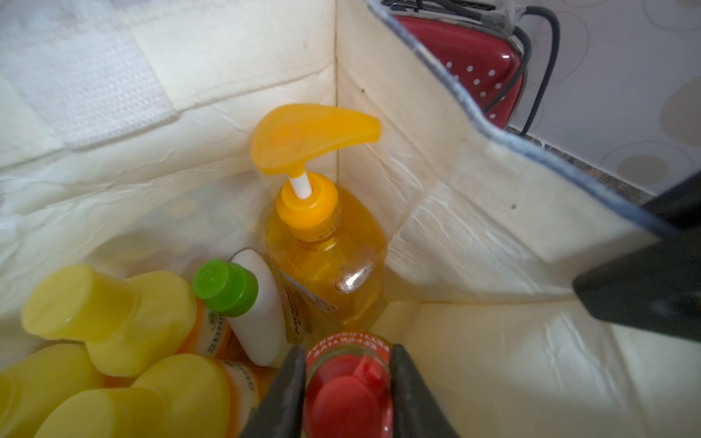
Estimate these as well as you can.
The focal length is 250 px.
**Question:** Quick one: depth of the white green-capped bottle seen at (257, 303)? A rough figure will do.
**Answer:** 0.17 m from the camera.

**Question:** What's the range from the camera to the amber pump bottle seen at (326, 250)? A rough figure will do.
**Answer:** Roughly 0.16 m from the viewpoint.

**Question:** Camera distance of the yellow-green dish soap bottle seen at (347, 399)? A rough figure will do.
**Answer:** 0.08 m.

**Question:** Give the depth of the point at (82, 92) relative to the camera. A rough figure will do.
**Answer:** About 0.08 m from the camera.

**Question:** Tell me which of the point at (268, 365) and the point at (109, 149) is more distant from the lens.
**Answer:** My answer is the point at (268, 365).

